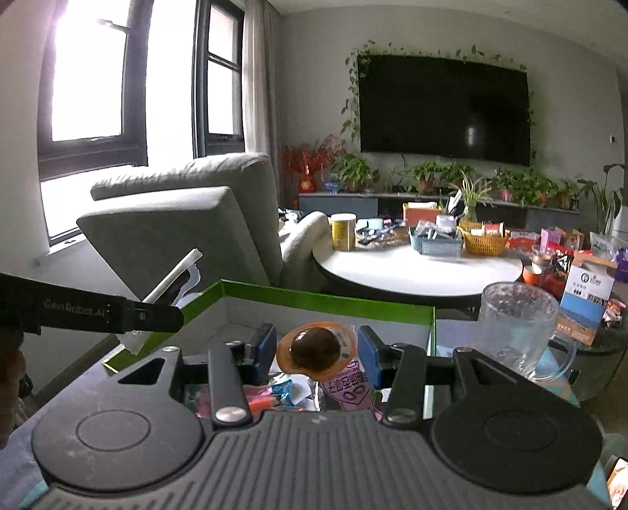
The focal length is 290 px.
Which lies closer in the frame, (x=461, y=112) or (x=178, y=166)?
(x=178, y=166)

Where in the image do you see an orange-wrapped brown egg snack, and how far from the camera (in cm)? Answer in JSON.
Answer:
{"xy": [316, 348], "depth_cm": 13.7}

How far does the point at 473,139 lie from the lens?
2.117m

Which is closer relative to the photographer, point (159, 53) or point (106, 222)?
point (106, 222)

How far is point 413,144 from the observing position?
2.288 meters

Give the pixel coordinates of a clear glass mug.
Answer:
[517,329]

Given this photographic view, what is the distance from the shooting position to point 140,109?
1186mm

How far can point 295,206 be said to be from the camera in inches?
102.56

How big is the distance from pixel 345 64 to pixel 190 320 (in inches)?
103.42

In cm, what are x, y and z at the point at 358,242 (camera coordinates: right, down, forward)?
(14.8, -6.7, 102.1)

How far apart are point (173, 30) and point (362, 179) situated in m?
1.885

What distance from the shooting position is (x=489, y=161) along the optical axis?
7.054ft

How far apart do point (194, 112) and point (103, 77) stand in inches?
31.76

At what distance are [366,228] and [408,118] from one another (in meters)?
1.650

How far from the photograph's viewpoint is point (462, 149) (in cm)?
218.1

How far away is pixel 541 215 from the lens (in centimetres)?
201.2

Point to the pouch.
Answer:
(173, 278)

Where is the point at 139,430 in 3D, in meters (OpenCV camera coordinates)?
(-0.035, 0.033, 0.043)

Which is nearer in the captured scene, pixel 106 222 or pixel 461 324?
pixel 461 324

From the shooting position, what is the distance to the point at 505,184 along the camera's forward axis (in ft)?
6.868
